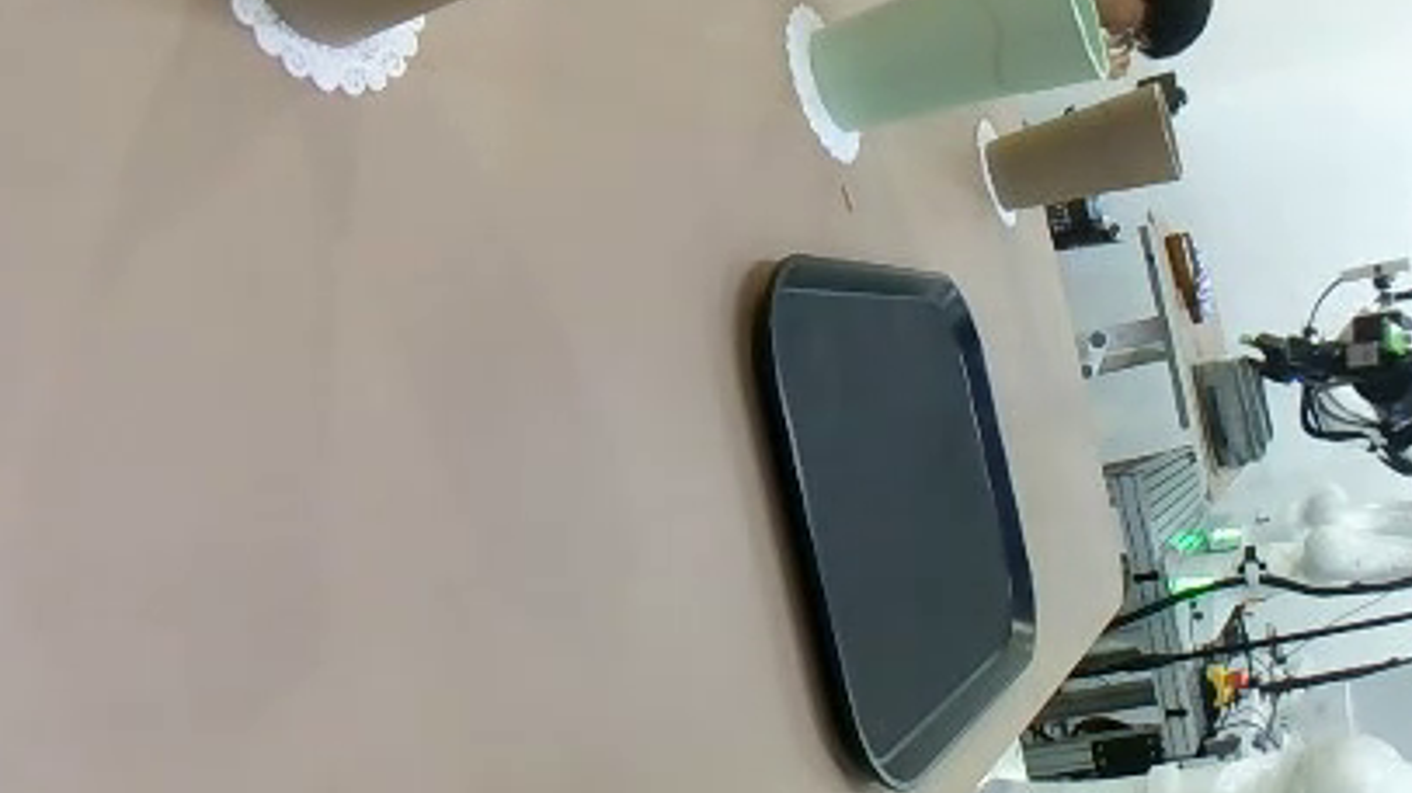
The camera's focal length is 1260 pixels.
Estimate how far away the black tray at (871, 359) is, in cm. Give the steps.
Actual span: about 26.7 cm
Opposite edges: (847, 263), (954, 742)
Span in the image = sqrt((954 - 847)^2 + (742 - 263)^2) = 491 px
Depth = focal length * actual span / span in the image = 1260 * 26.7 / 491 = 68.5 cm
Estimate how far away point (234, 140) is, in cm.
28.7
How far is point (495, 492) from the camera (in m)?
0.373
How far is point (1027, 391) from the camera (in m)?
1.082
